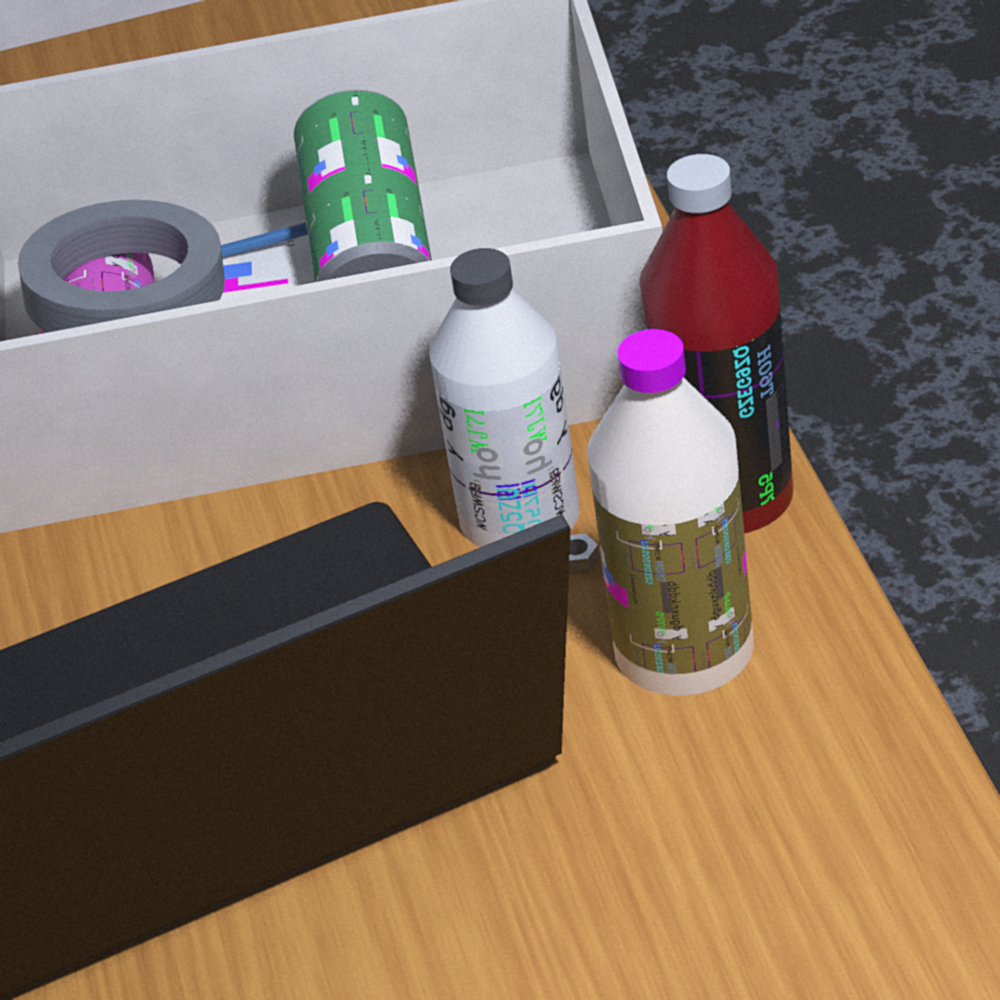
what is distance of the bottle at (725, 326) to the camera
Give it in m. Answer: 1.37 m.
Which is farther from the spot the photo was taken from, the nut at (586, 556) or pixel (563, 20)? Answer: Pixel (563, 20).
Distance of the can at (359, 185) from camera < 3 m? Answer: Yes.
